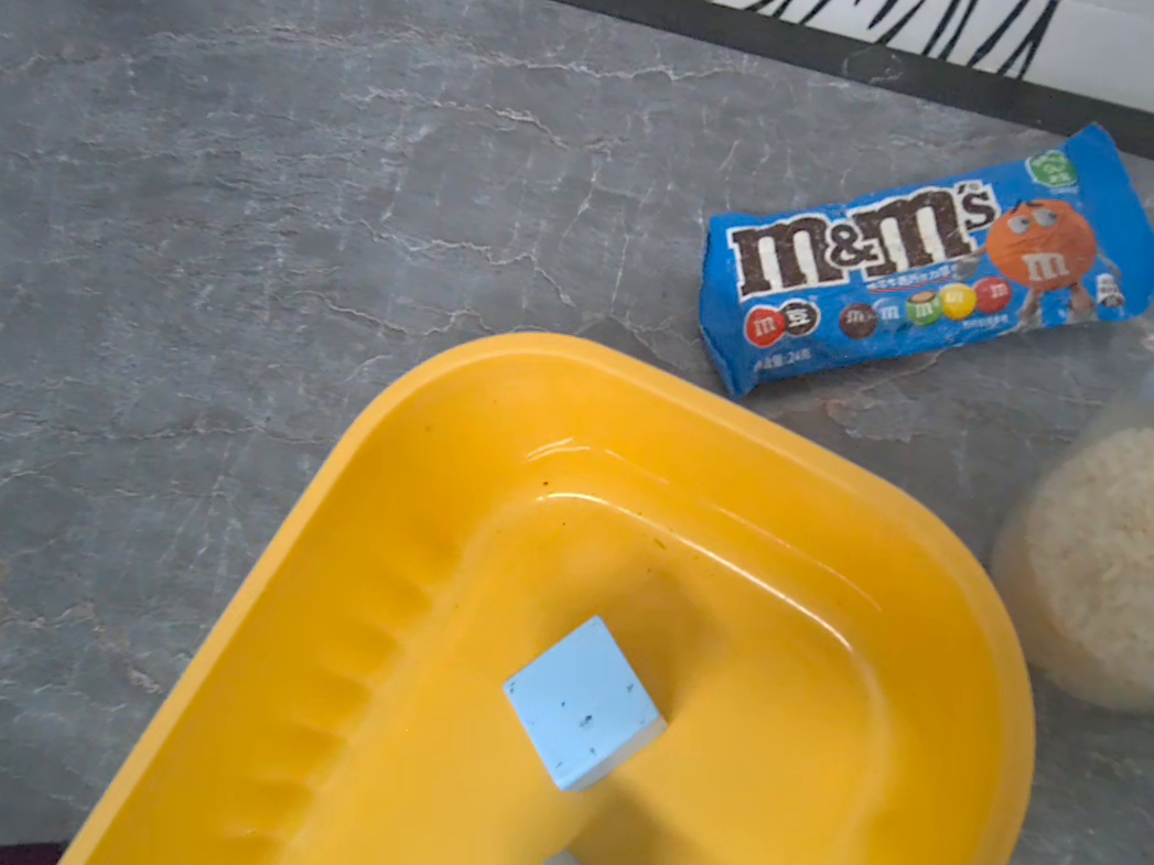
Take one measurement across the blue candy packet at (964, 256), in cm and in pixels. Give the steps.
Physical span ≈ 13.6 cm
Edge pixels: (701, 320), (1145, 213)
Apparent span = √((1145 − 701)² + (320 − 213)²) = 457 px
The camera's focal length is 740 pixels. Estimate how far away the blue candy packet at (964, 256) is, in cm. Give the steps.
Depth = focal length × physical span / apparent span = 740 × 13.6 / 457 = 22.0 cm
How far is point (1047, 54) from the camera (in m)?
0.273
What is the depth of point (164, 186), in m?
0.306
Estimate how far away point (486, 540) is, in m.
0.230
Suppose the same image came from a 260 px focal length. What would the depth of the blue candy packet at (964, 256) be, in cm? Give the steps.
Depth = focal length × physical span / apparent span = 260 × 13.6 / 457 = 7.7 cm
